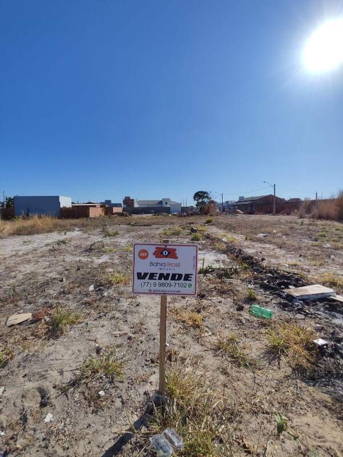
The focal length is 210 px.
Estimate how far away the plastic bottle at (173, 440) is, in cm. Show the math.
Opposite edges: (166, 428), (181, 449)
Real size ≈ 15.8 cm
Apparent size = √((181 - 166)² + (449 - 428)²) = 26 px
Depth = focal length × real size / apparent size = 210 × 15.8 / 26 = 127.6 cm
